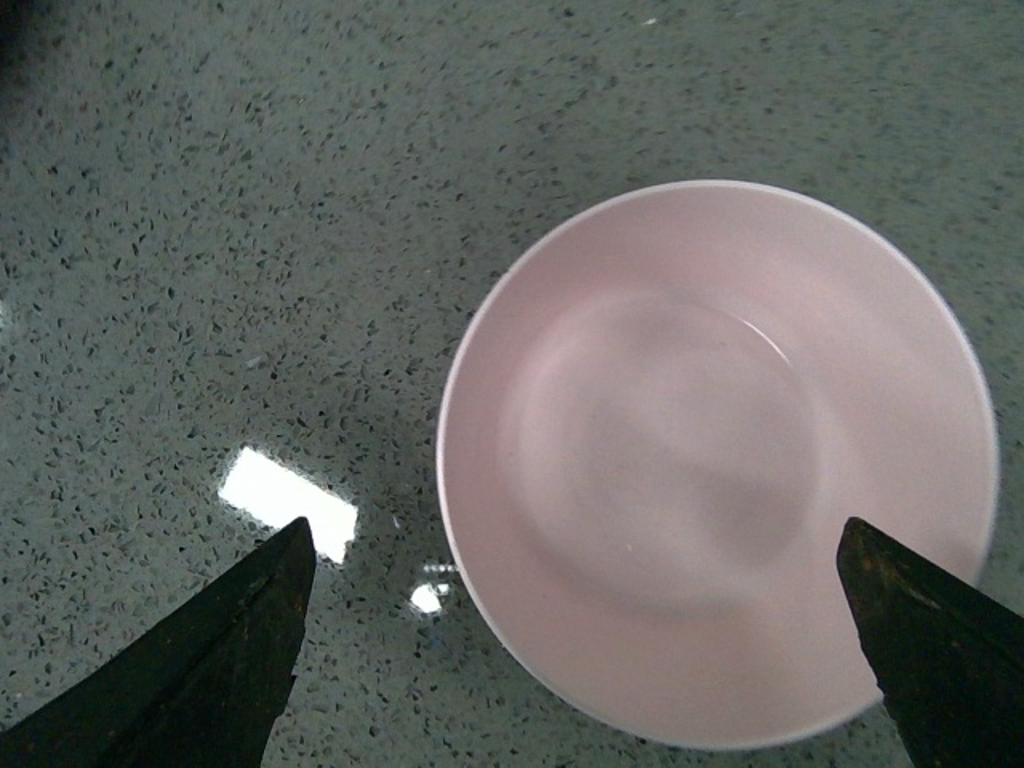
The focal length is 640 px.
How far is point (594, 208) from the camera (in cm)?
14.8
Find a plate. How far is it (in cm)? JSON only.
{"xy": [712, 375], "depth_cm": 17.0}
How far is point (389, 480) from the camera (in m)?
0.172
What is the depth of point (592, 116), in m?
0.179
